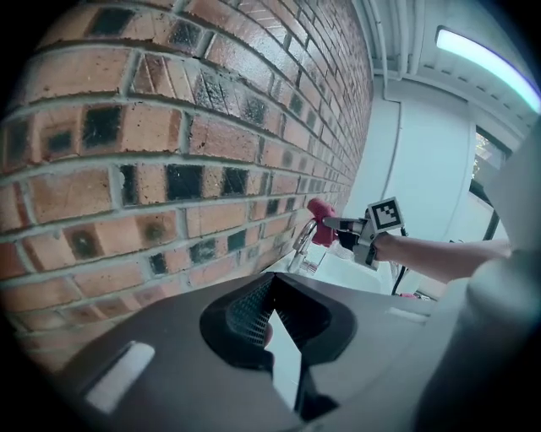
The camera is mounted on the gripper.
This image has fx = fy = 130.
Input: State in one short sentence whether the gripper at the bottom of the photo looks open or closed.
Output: The gripper looks closed, with its fingertips meeting.
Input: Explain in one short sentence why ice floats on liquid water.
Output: Ice floats because it is less dense than liquid water.
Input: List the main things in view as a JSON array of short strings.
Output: ["brick wall", "black gripper fingers", "dark grey surface", "person's arm", "black-and-white square marker", "pinkish-red object", "ceiling light", "window"]
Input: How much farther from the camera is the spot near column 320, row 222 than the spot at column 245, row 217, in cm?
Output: 8.5 centimetres
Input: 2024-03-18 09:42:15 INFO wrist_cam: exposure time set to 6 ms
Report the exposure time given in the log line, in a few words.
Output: 6 ms
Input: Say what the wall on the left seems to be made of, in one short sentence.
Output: The wall on the left seems to be made of bricks and mortar.
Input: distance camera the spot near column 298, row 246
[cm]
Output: 29.7 centimetres
